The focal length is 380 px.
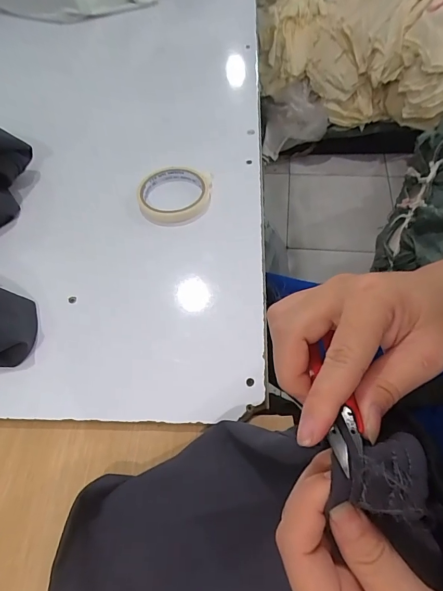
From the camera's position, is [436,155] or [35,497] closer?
[35,497]

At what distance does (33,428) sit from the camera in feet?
1.18

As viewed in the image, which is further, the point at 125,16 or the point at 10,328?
the point at 125,16

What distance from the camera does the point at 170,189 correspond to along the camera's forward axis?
1.682 feet

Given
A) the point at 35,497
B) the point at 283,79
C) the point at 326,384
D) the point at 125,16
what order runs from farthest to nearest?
the point at 283,79 > the point at 125,16 > the point at 35,497 > the point at 326,384

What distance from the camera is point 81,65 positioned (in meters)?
0.94

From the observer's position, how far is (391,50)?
1.28 metres

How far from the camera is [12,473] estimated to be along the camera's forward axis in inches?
13.42

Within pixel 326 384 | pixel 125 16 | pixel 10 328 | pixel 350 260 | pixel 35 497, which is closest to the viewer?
pixel 326 384

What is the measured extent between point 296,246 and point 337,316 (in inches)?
48.80

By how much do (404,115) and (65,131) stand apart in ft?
4.00

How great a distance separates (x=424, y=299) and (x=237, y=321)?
0.44 meters

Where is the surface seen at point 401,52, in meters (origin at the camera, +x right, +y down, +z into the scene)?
(0.604, -0.817, 1.270)

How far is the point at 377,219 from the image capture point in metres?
1.44

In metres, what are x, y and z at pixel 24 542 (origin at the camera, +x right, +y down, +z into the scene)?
(-0.161, 0.202, 0.310)

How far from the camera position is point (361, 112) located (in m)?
1.50

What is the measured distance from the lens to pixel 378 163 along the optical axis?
1.59m

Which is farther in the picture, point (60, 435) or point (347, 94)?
point (347, 94)

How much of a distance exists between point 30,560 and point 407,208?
1.11m

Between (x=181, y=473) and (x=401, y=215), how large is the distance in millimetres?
1015

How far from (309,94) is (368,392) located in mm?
1641

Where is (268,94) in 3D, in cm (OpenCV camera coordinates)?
(19.7, -84.2, 158.3)

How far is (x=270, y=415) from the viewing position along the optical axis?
0.35 m
